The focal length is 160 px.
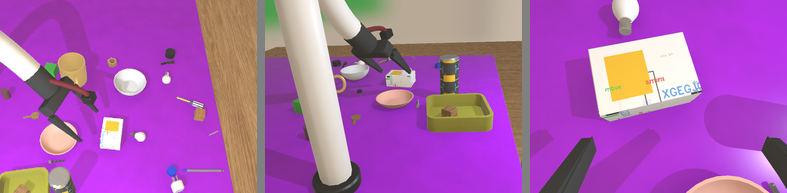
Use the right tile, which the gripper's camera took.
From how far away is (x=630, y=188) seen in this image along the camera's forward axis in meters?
0.16

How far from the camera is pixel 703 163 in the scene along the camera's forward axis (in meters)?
0.17

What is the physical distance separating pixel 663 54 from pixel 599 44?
9.0 centimetres

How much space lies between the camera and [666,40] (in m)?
0.15

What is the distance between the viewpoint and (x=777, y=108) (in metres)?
0.19

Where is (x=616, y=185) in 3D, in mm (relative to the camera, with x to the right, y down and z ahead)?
(-40, 86, 158)

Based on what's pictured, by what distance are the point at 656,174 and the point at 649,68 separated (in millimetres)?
104

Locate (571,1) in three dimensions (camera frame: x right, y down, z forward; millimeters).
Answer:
(-110, -119, 207)

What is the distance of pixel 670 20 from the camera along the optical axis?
20.9 centimetres

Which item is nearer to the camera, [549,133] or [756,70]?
[549,133]

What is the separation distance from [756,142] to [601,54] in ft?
0.59

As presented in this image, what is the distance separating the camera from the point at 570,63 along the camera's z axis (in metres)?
0.19

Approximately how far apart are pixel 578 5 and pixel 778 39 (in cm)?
26.0

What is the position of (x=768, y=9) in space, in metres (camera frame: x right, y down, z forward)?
(0.150, -0.119, 0.224)

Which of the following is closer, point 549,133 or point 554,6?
point 549,133

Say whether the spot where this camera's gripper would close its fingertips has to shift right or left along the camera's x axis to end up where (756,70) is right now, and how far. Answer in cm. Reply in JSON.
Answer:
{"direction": "right", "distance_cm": 10.6}

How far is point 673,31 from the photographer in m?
0.21

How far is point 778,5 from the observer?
227 millimetres

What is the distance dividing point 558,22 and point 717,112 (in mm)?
216

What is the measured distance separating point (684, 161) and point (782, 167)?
0.309 ft

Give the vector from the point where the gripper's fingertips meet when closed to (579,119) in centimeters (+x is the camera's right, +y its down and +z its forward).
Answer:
(-9.5, -0.6, 6.7)

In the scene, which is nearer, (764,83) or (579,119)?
(579,119)

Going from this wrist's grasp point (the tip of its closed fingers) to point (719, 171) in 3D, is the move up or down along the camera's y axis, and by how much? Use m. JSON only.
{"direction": "down", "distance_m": 0.046}

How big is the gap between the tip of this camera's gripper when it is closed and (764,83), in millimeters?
153

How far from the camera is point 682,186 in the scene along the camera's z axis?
161 millimetres
